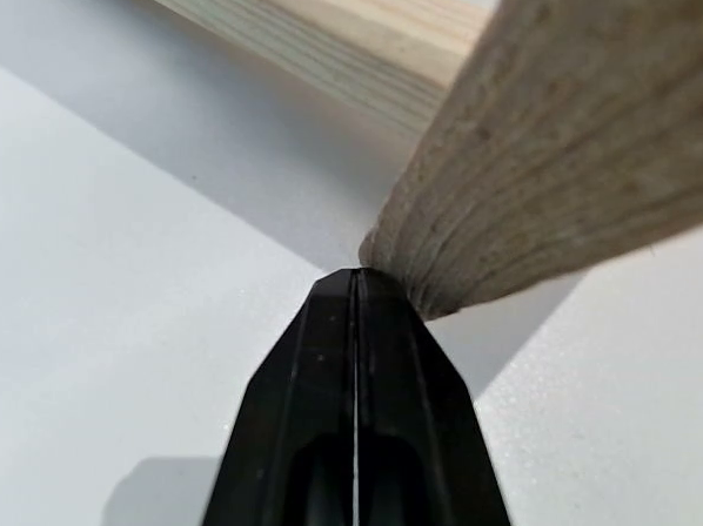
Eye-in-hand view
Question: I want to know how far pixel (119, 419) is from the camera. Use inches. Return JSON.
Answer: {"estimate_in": 4.0}

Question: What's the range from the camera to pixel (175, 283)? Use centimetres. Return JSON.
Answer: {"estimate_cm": 12.1}

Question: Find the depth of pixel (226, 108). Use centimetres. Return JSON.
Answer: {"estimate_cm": 15.6}

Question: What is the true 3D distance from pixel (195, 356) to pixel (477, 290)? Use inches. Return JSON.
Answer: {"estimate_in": 3.4}

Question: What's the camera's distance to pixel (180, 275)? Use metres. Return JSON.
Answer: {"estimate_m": 0.123}

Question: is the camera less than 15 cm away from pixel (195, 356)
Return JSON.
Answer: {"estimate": true}

